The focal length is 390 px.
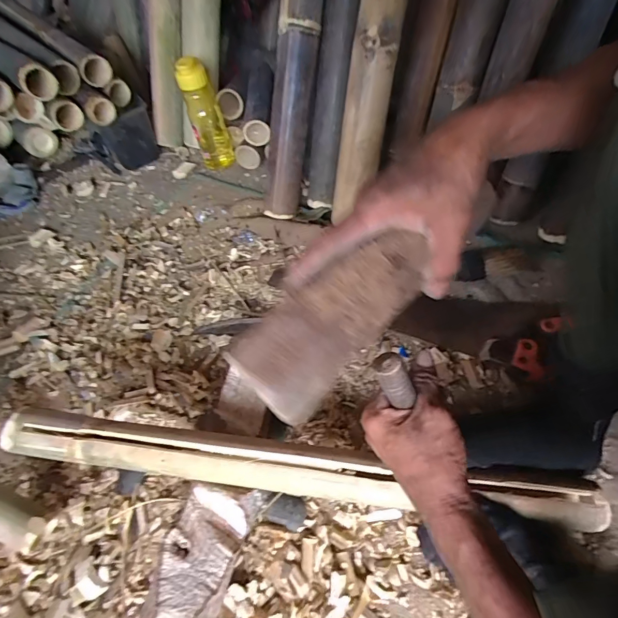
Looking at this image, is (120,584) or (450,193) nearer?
(450,193)

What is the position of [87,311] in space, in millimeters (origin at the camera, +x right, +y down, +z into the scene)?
(-372, 5, 660)

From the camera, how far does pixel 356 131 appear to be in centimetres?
62.3

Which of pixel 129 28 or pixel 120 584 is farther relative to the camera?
pixel 129 28

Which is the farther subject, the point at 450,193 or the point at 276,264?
the point at 276,264

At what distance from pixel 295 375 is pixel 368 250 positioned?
0.107 meters

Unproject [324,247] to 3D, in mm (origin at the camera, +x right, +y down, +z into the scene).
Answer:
(11, -45, 283)

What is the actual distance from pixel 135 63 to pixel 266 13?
362 mm

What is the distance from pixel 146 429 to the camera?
0.443 metres

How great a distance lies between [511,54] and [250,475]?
67.5 centimetres

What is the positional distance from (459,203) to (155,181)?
2.539ft

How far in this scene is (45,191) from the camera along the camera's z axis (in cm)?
84.8

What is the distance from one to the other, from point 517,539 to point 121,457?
419 millimetres

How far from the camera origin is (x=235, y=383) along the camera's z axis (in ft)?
1.752

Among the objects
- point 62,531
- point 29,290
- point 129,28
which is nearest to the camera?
point 62,531

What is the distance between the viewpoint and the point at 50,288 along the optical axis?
0.702 metres

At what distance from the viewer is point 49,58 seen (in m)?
0.693

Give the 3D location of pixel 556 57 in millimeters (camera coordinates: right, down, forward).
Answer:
(358, -364, 569)

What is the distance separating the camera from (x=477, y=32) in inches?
23.01

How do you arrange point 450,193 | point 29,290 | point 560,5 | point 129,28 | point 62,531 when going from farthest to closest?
point 129,28 > point 29,290 > point 560,5 > point 62,531 > point 450,193

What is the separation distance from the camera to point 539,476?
43.6 cm

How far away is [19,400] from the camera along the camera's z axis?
0.570m

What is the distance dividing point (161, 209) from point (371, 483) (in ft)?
2.176
